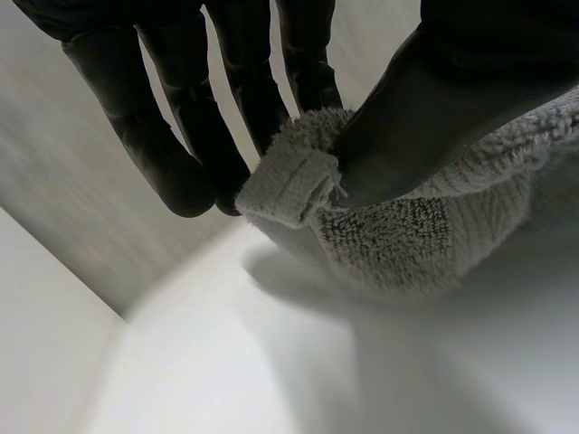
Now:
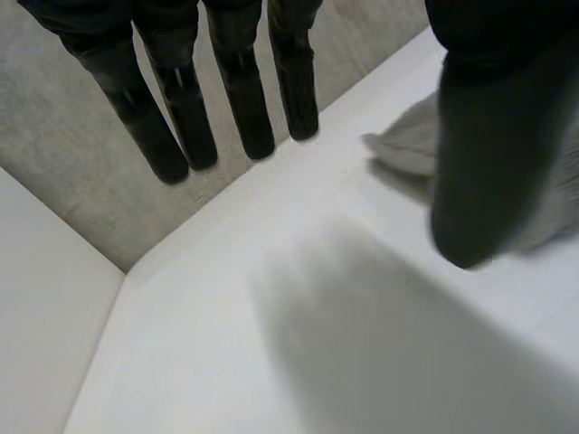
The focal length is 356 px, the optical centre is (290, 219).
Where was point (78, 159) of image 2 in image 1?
[83, 212]
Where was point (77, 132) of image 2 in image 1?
[84, 189]
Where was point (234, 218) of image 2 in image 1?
[220, 267]
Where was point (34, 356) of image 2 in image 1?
[42, 391]
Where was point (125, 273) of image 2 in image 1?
[120, 314]
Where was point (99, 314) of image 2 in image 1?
[97, 353]
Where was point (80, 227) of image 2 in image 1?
[80, 272]
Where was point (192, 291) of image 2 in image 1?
[182, 332]
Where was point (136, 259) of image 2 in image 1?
[130, 301]
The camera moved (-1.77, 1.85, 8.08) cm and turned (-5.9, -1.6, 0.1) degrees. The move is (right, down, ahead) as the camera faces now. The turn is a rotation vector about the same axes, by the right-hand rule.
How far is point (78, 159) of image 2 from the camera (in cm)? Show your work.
Match in image 1: (83, 212)
Lens distortion: small
Without the rotation = (83, 212) rotated by (5.9, 1.6, -0.1) degrees = (95, 176)
Shift in x = 95 - 78 = 17 px
Pixels from centre = 95 - 290 = -195 px
Depth = (focal length · move right - pixels from centre · move ahead) / shift = (356 · (-1.77) - (-195) · 8.08) / 17 = (-630.12 - (-1575.6)) / 17 = 945.48 / 17 = 55.6 cm
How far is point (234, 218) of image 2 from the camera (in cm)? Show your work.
Match in image 1: (220, 267)
Lens distortion: small
Without the rotation = (220, 267) rotated by (5.9, 1.6, -0.1) degrees = (231, 230)
Shift in y = 230 - 218 = 12 px
Pixels from centre = 230 - 219 = 11 px
Depth = (focal length · move down - pixels from centre · move ahead) / shift = (356 · 1.85 - 11 · 8.08) / 12 = (658.6 - 88.88) / 12 = 569.72 / 12 = 47.5 cm
